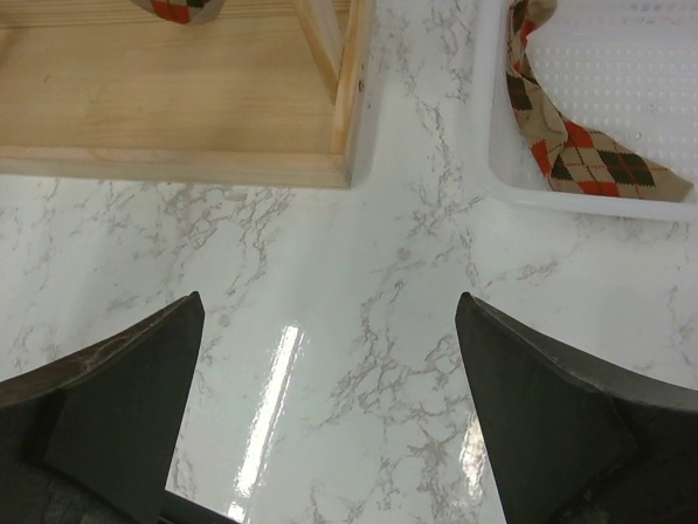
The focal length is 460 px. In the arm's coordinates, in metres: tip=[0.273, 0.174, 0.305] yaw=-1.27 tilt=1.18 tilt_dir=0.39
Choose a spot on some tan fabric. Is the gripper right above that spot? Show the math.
Tan fabric: at (580, 160)
Going straight down, the gripper lands at: (396, 361)
Offset right in the image ≈ 0.181 m
Offset up in the image ≈ 0.176 m
Image right, in the arm's axes = (cos(yaw), sin(yaw)) = (cos(-1.27), sin(-1.27)) = (0.296, -0.955)
Image up, in the arm's axes = (-sin(yaw), cos(yaw)) = (0.955, 0.296)
Move = offset right × image right + offset up × image up = 0.181 × (0.296, -0.955) + 0.176 × (0.955, 0.296) = (0.222, -0.121) m
Target = tip + move = (0.273, 0.174) + (0.222, -0.121) = (0.495, 0.053) m
Distance to move = √(0.222² + (-0.121)²) = 0.253 m
Lined up (within 0.02 m)? 0.253 ≥ 0.02, so no
